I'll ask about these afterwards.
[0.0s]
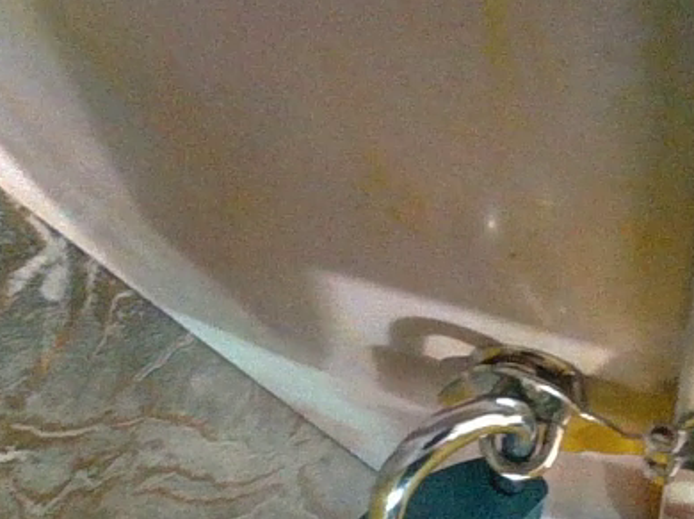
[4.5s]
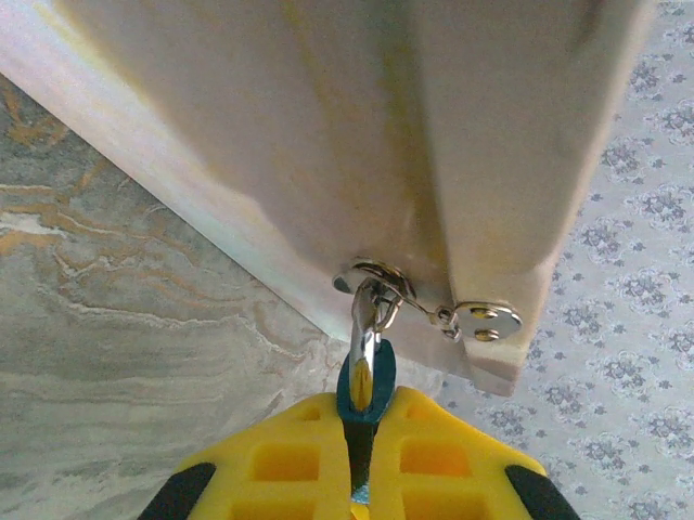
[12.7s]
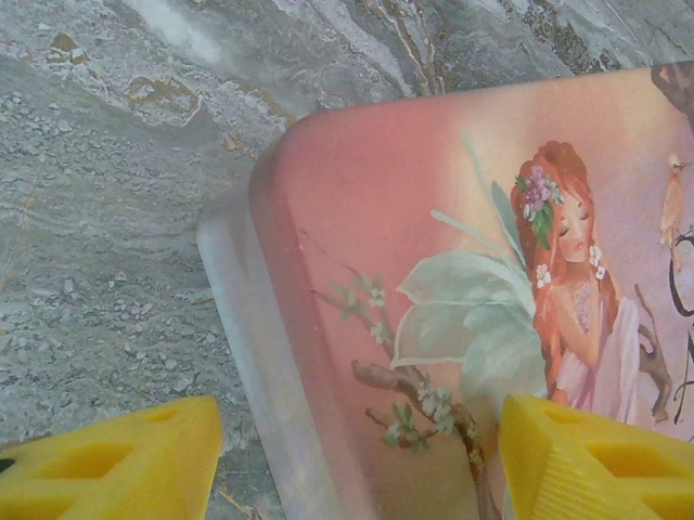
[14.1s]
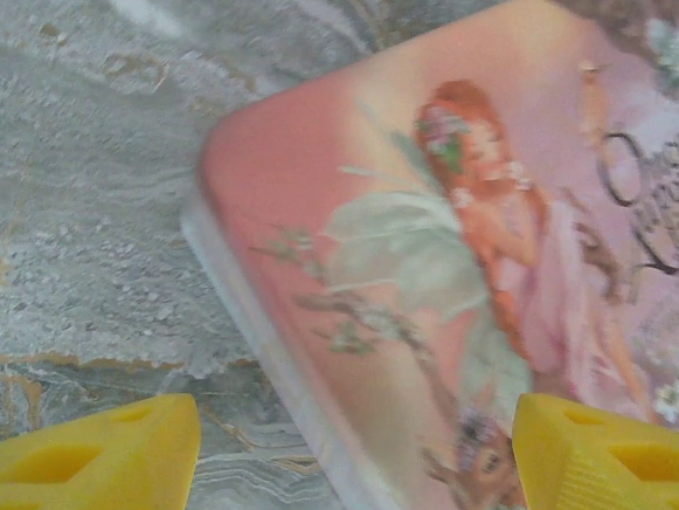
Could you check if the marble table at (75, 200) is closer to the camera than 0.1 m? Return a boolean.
False
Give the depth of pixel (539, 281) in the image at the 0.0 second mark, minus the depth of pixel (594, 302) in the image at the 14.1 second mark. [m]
-0.08
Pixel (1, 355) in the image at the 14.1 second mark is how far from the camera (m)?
0.15
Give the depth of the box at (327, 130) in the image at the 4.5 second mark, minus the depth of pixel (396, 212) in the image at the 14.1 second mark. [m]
-0.06
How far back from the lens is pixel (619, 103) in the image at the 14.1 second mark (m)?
0.16
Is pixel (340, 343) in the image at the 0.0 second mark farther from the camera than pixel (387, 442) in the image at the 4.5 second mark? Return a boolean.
True
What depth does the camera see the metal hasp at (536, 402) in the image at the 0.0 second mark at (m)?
0.08
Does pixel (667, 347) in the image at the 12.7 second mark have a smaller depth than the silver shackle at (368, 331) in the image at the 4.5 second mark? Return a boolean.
False
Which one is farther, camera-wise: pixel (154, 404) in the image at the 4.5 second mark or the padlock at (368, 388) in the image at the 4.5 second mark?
pixel (154, 404) in the image at the 4.5 second mark
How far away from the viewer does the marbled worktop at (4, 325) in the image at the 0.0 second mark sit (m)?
0.08
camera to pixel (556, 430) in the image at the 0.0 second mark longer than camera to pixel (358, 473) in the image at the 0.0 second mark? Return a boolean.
False
